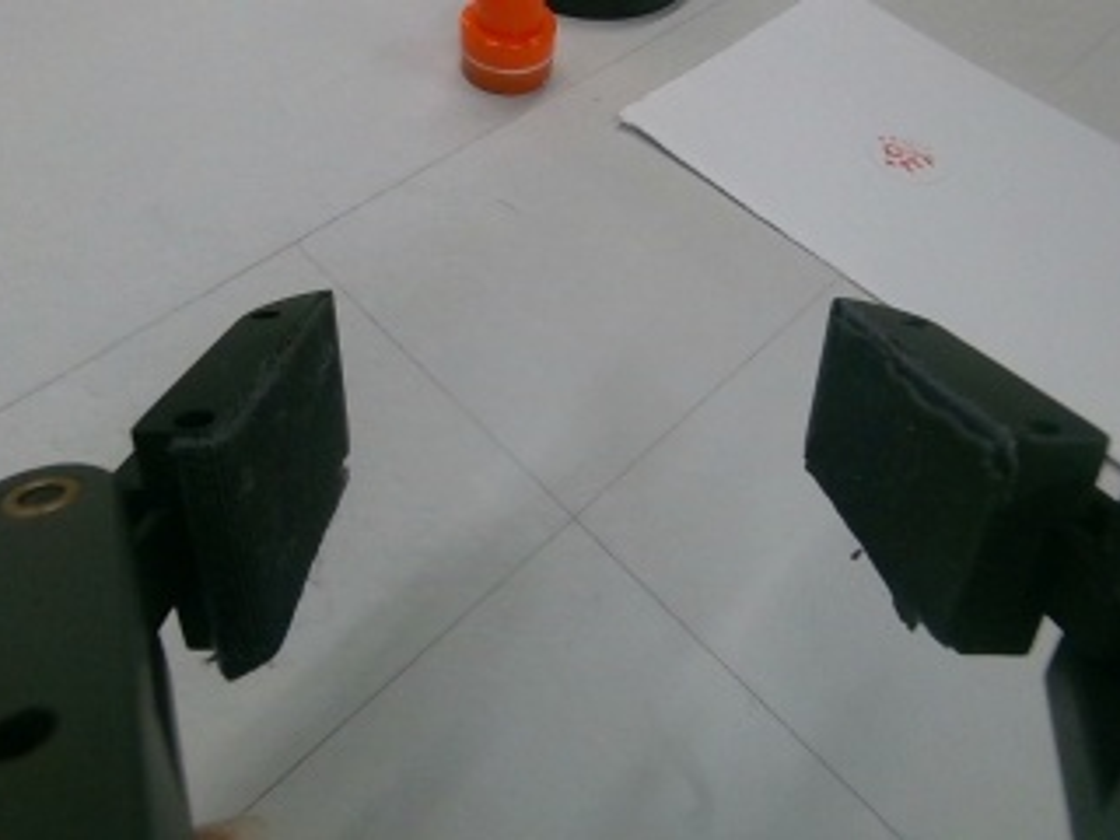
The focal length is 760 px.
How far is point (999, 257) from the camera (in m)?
0.191
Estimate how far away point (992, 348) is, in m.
0.176
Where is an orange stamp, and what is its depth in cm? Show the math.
Pixel: (509, 43)
Endpoints: (463, 47), (554, 47)
Apparent size = 554 - 463 = 91 px
Actual size ≈ 2.4 cm
Distance = focal length · actual size / apparent size = 760 · 2.4 / 91 = 20.0 cm
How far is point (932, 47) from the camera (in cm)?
23.4
